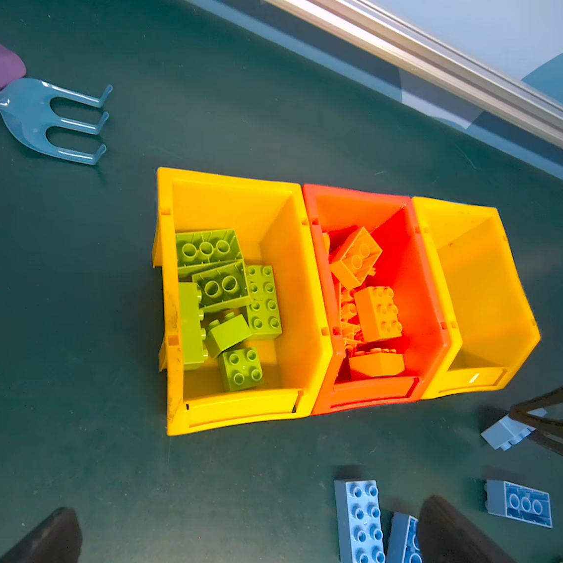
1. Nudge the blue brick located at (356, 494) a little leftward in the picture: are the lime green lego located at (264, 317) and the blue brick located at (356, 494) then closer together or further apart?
closer together
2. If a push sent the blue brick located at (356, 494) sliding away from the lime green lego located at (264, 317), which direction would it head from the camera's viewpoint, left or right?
right
